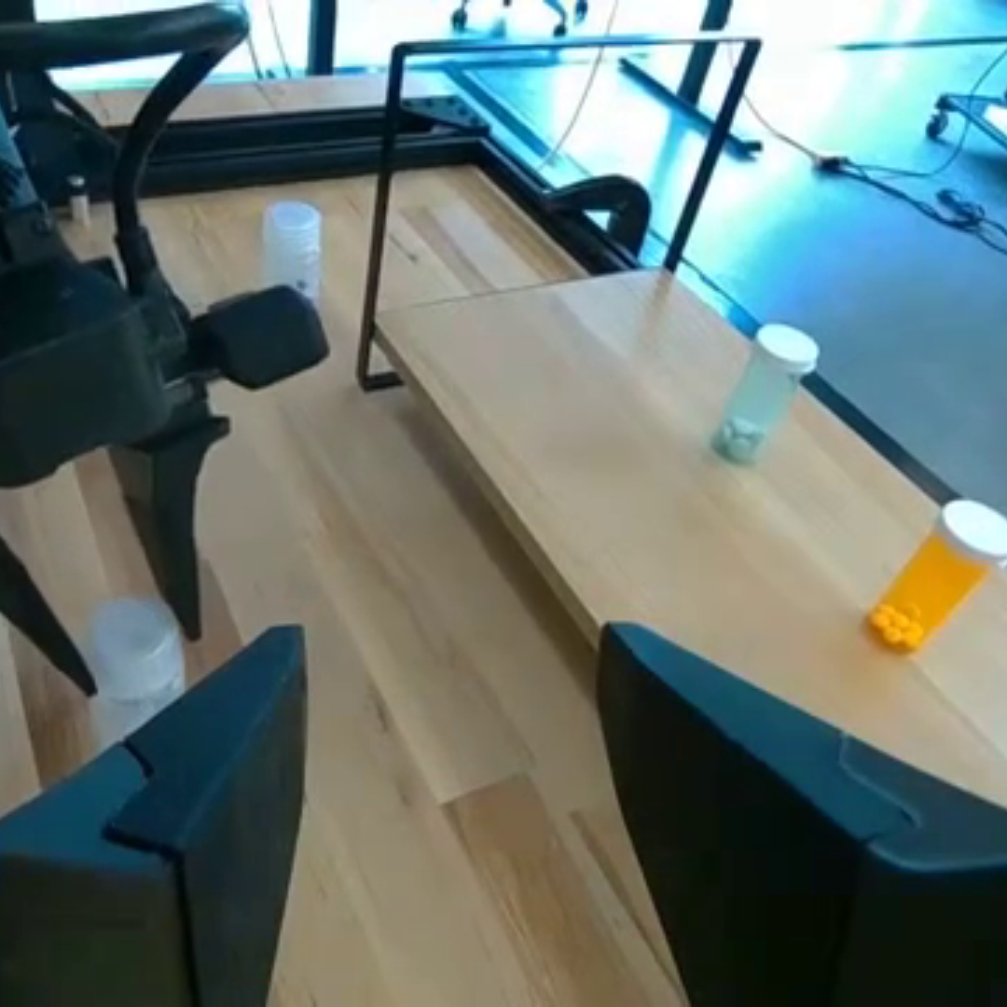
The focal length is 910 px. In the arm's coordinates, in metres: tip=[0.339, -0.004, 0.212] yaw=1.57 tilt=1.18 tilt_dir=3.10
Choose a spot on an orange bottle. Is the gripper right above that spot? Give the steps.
Orange bottle: at (969, 546)
Going straight down, the gripper lands: below the picture
Error right in the picture: about 0.205 m
Error up in the picture: about 0.151 m
Picture right, in the arm's axes = (cos(yaw), sin(yaw)) = (cos(1.57), sin(1.57)) = (0.001, 1.000)
Picture up, in the arm's axes = (-sin(yaw), cos(yaw)) = (-1.000, 0.001)
Move = error right * picture right + error up * picture up = 0.205 * (0.001, 1.000) + 0.151 * (-1.000, 0.001) = (-0.151, 0.205) m
New position = tip + move = (0.339, -0.004) + (-0.151, 0.205) = (0.188, 0.201) m
Distance to move = sqrt((-0.151)^2 + 0.205^2) = 0.255 m
Lined up (within 0.02 m)? 0.255 >= 0.02, so no
